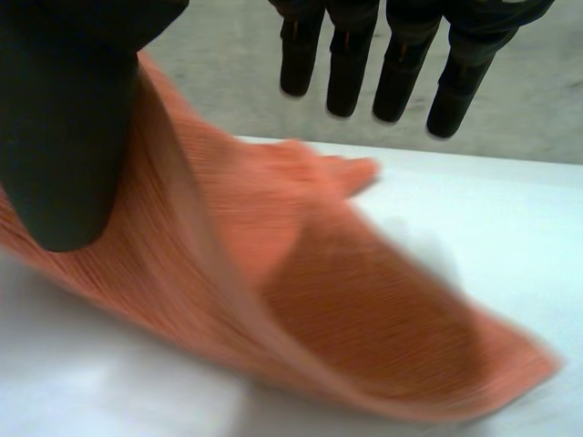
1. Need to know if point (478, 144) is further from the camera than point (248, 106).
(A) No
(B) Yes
A
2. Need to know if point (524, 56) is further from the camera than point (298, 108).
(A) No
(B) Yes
A
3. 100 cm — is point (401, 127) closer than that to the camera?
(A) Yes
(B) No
A
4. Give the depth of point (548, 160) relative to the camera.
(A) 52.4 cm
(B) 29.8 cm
A
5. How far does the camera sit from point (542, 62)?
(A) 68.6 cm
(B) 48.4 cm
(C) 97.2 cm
B
